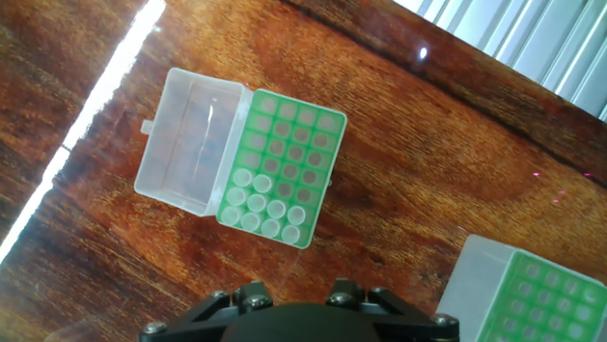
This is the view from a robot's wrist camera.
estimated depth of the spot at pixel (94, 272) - 20.6 in
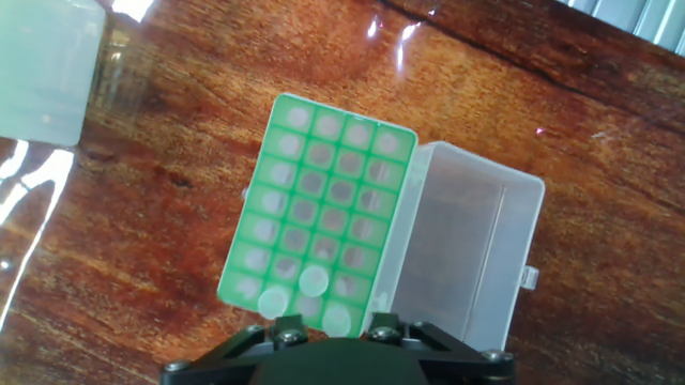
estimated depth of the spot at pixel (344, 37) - 16.2 in
